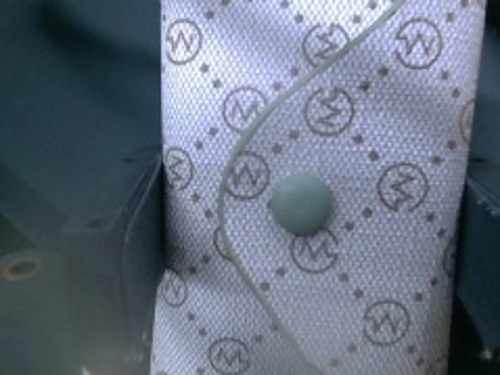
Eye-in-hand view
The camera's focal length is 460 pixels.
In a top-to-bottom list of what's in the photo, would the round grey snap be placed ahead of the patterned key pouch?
No

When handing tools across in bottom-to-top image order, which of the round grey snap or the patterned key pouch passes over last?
The patterned key pouch

